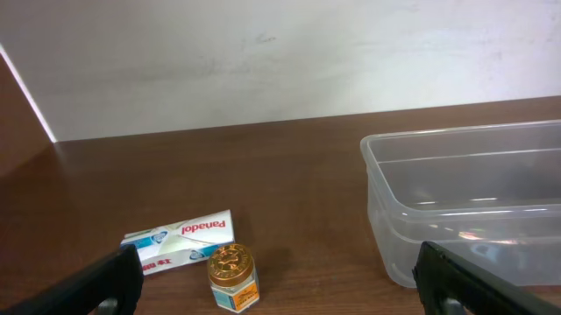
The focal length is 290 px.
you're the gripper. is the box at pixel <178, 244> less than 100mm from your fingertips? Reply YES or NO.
NO

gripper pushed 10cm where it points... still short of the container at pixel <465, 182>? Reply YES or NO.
YES

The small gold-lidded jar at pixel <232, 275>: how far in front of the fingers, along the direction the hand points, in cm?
9.6cm

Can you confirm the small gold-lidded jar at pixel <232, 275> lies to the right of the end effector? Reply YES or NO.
NO

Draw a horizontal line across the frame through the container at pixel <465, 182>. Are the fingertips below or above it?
below

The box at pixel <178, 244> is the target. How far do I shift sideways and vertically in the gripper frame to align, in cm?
left by 10.8cm, down by 14.0cm

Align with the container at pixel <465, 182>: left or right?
right

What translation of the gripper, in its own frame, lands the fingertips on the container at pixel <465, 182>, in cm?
right by 21.1cm, down by 9.6cm, forward by 20.9cm

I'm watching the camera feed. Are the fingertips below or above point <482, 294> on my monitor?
above

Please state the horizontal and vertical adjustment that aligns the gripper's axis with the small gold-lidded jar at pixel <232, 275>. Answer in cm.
left by 4.0cm, down by 11.7cm

